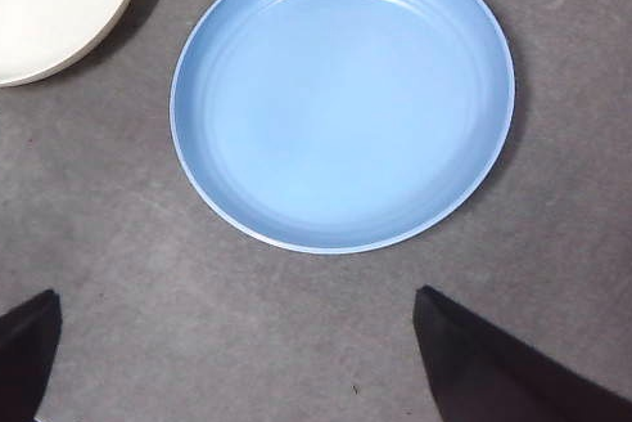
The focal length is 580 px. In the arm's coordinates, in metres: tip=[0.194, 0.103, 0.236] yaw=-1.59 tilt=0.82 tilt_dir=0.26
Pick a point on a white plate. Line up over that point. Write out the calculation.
White plate: at (5, 12)
Where the gripper would land: (350, 375)
Offset right in the picture ≈ -0.237 m
Offset up in the picture ≈ 0.261 m
Picture right, in the arm's axes = (cos(yaw), sin(yaw)) = (cos(-1.59), sin(-1.59)) = (-0.019, -1.000)
Picture up, in the arm's axes = (-sin(yaw), cos(yaw)) = (1.000, -0.019)
Move = offset right · picture right + offset up · picture up = -0.237 · (-0.019, -1.000) + 0.261 · (1.000, -0.019) = (0.266, 0.232) m
Goal = tip + move = (0.194, 0.103) + (0.266, 0.232) = (0.460, 0.335) m
Distance to move = √(0.266² + 0.232²) = 0.353 m
Lined up to begin with (within 0.02 m)? 0.353 ≥ 0.02, so no
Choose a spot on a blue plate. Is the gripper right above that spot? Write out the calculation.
Blue plate: at (343, 93)
Where the gripper would land: (350, 375)
Offset right in the picture ≈ 0.010 m
Offset up in the picture ≈ 0.165 m
Picture right, in the arm's axes = (cos(yaw), sin(yaw)) = (cos(-1.59), sin(-1.59)) = (-0.019, -1.000)
Picture up, in the arm's axes = (-sin(yaw), cos(yaw)) = (1.000, -0.019)
Move = offset right · picture right + offset up · picture up = 0.010 · (-0.019, -1.000) + 0.165 · (1.000, -0.019) = (0.165, -0.013) m
Goal = tip + move = (0.194, 0.103) + (0.165, -0.013) = (0.359, 0.090) m
Distance to move = √(0.165² + (-0.013)²) = 0.166 m
Lined up (within 0.02 m)? 0.166 ≥ 0.02, so no
